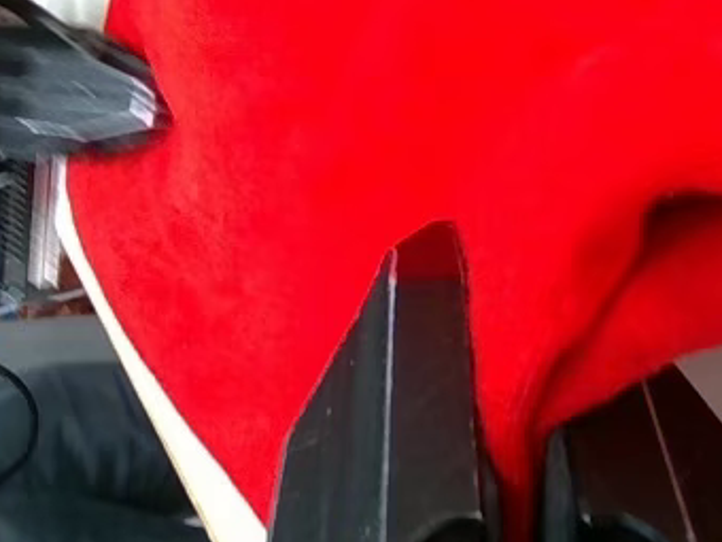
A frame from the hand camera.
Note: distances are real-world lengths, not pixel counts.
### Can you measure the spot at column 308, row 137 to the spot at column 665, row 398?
Approx. 9.8 centimeters.

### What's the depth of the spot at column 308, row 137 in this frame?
Approx. 15.0 centimeters.

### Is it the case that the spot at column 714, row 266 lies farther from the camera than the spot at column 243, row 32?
No.

